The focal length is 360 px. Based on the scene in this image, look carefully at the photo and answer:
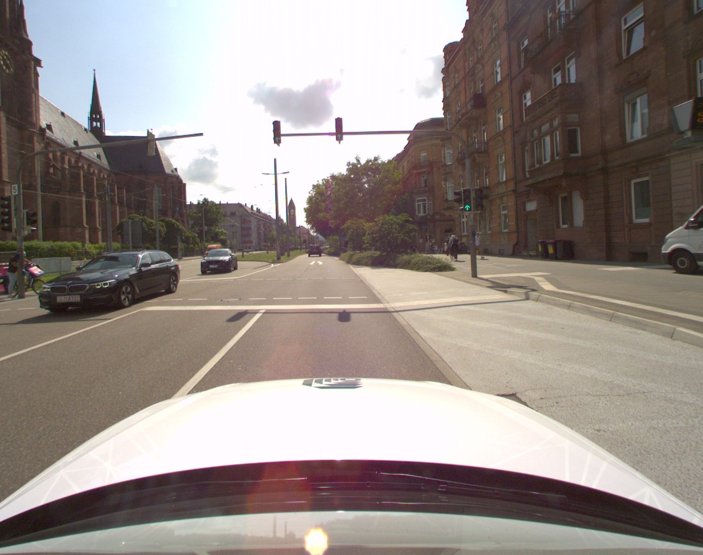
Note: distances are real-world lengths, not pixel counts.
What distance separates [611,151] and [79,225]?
6803cm

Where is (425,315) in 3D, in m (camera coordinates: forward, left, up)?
(7.42, -1.44, -0.72)

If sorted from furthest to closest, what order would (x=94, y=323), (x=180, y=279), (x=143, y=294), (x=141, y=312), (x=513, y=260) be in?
(x=513, y=260)
(x=180, y=279)
(x=143, y=294)
(x=141, y=312)
(x=94, y=323)

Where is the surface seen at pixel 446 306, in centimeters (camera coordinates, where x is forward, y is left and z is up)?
(820, -207, -60)

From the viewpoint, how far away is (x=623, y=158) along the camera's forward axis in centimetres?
1626

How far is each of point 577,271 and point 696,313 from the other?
8032 millimetres

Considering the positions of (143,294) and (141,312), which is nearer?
(141,312)

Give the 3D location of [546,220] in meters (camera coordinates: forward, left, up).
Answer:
(21.77, -11.41, 3.40)

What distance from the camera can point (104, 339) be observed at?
576cm

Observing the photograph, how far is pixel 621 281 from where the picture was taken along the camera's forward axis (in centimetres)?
1014

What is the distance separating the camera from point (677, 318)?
556 centimetres

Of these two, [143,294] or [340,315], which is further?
[143,294]

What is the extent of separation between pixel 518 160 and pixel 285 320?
911 inches

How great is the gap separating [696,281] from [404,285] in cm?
736

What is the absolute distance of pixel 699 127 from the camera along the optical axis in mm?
5711

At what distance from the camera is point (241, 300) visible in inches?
389

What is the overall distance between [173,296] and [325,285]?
5.16 m

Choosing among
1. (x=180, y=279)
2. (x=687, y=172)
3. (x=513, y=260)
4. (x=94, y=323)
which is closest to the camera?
(x=94, y=323)

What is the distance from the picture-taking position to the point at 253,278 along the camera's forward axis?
647 inches

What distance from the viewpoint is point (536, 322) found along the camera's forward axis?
6.28 meters

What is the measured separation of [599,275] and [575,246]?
28.3ft

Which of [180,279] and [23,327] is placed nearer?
[23,327]

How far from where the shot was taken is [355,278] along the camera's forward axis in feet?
51.7
